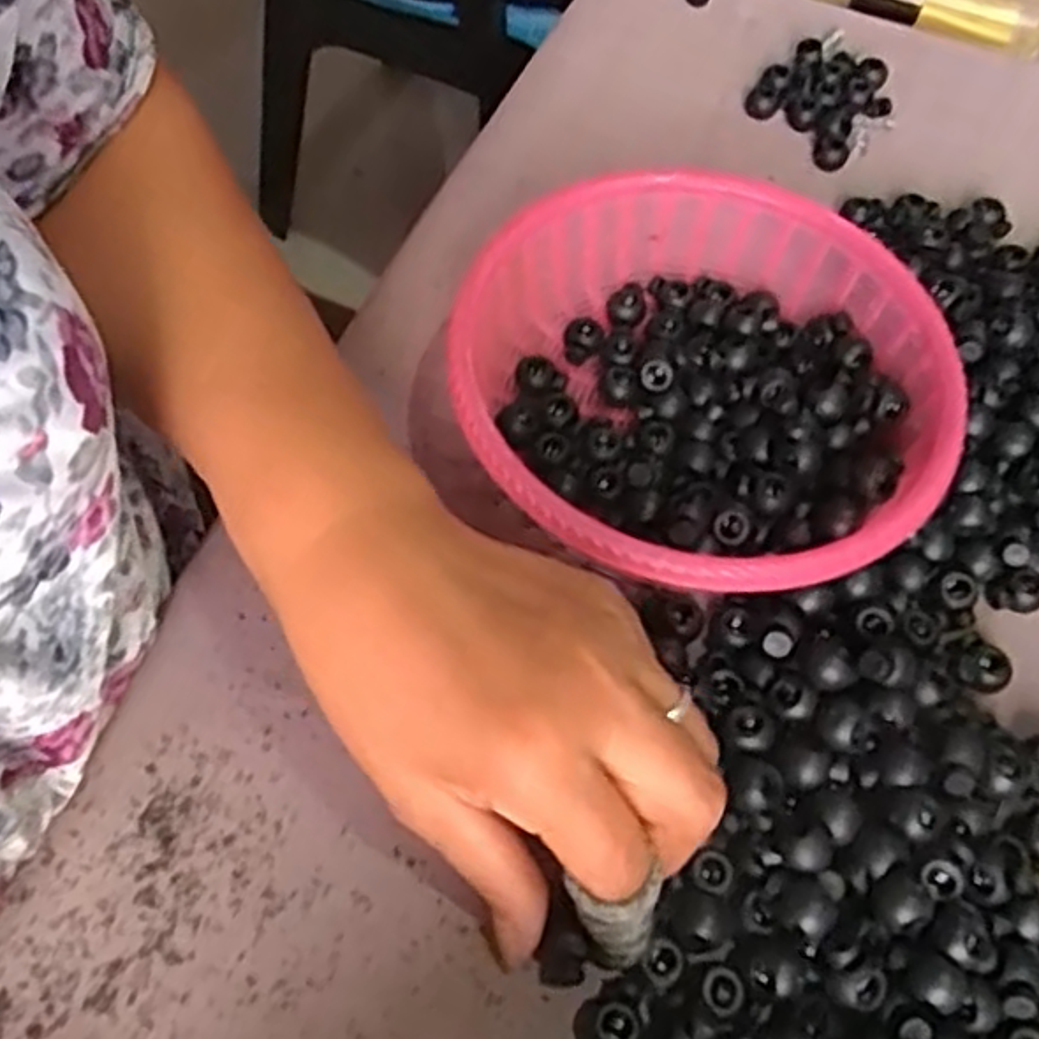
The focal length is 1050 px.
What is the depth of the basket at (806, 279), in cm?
36.8
